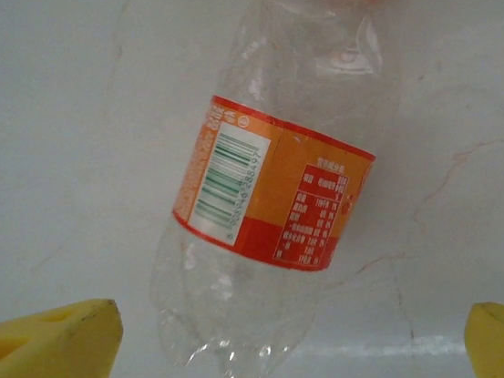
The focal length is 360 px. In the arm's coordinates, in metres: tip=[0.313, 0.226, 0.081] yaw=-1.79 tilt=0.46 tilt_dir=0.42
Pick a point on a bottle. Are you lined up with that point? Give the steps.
Bottle: at (308, 73)
Spot straight below the gripper: (310, 292)
Gap right in the image ≈ 0.001 m
Gap up in the image ≈ 0.066 m
Image right, in the arm's axes = (cos(yaw), sin(yaw)) = (cos(-1.79), sin(-1.79)) = (-0.217, -0.976)
Image up, in the arm's axes = (-sin(yaw), cos(yaw)) = (0.976, -0.217)
Move = gap right × image right + gap up × image up = 0.001 × (-0.217, -0.976) + 0.066 × (0.976, -0.217) = (0.064, -0.015) m
Target = tip + move = (0.313, 0.226) + (0.064, -0.015) = (0.377, 0.211) m
Distance to move = √(0.064² + (-0.015)²) = 0.066 m
Lined up (within 0.02 m)? 0.066 ≥ 0.02, so no
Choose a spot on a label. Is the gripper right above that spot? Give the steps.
Label: at (272, 196)
Spot straight below the gripper: (310, 292)
Gap right in the image ≈ -0.009 m
Gap up in the image ≈ 0.031 m
Image right, in the arm's axes = (cos(yaw), sin(yaw)) = (cos(-1.79), sin(-1.79)) = (-0.217, -0.976)
Image up, in the arm's axes = (-sin(yaw), cos(yaw)) = (0.976, -0.217)
Move = gap right × image right + gap up × image up = -0.009 × (-0.217, -0.976) + 0.031 × (0.976, -0.217) = (0.032, 0.002) m
Target = tip + move = (0.313, 0.226) + (0.032, 0.002) = (0.345, 0.228) m
Distance to move = √(0.032² + 0.002²) = 0.032 m
Lined up (within 0.02 m)? 0.032 ≥ 0.02, so no
